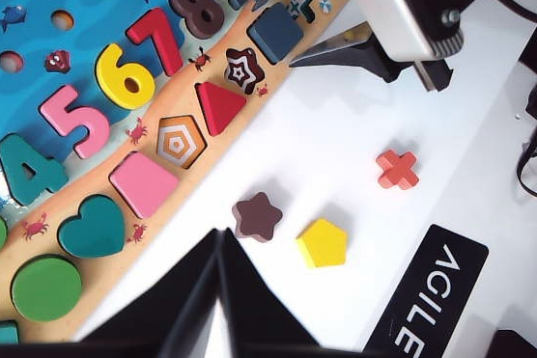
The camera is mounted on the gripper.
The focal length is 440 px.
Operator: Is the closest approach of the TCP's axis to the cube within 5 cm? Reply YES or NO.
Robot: YES
